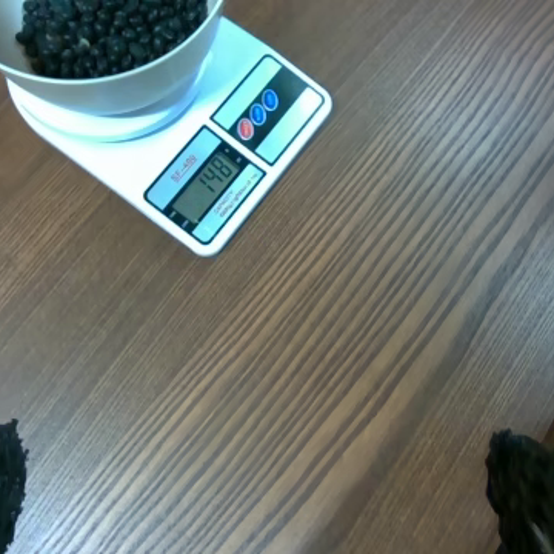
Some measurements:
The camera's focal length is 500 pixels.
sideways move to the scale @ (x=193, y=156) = 5.0 centimetres left
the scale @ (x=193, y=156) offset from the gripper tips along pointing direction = 26.9 centimetres
